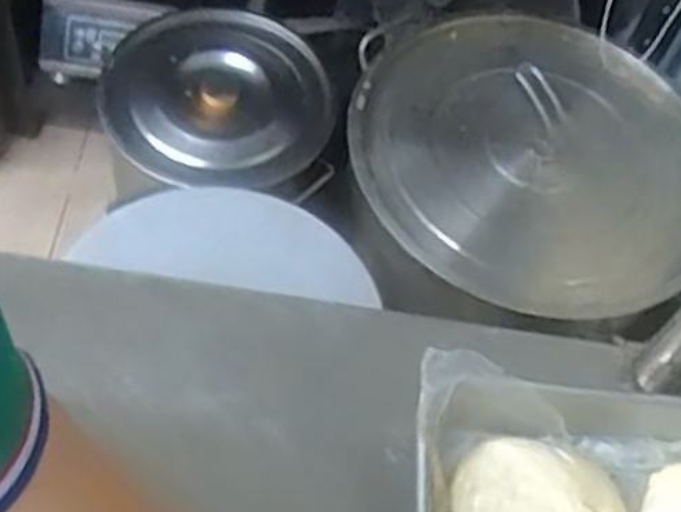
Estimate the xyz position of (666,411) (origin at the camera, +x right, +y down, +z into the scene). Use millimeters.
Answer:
(190, 91, 575)

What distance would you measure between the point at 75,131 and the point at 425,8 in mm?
674

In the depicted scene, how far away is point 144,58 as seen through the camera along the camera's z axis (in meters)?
1.360

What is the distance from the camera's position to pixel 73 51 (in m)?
1.581

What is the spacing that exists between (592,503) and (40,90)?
1.344 meters

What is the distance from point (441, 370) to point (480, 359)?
0.024m

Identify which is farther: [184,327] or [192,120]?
[192,120]

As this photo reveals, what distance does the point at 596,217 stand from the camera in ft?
3.924

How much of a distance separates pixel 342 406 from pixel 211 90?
2.689ft

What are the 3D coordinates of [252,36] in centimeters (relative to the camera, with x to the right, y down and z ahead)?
(-12.9, -32.4, 139.7)

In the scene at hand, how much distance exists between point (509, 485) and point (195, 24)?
3.530 ft

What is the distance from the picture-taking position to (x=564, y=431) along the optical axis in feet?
1.898

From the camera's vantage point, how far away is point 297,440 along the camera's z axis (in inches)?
22.45

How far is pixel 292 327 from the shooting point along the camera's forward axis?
1.972 feet

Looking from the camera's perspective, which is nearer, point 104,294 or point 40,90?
point 104,294

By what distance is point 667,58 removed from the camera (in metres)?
1.351

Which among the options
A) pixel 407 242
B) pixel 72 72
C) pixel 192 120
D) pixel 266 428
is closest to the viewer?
pixel 266 428

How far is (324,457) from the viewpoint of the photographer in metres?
0.568

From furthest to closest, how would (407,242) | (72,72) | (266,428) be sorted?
(72,72)
(407,242)
(266,428)

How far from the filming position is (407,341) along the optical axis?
1.969 feet

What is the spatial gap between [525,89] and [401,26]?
261 mm

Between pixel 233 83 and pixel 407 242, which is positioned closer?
pixel 407 242

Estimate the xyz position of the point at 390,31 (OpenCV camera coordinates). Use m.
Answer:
(0.075, -0.337, 1.431)
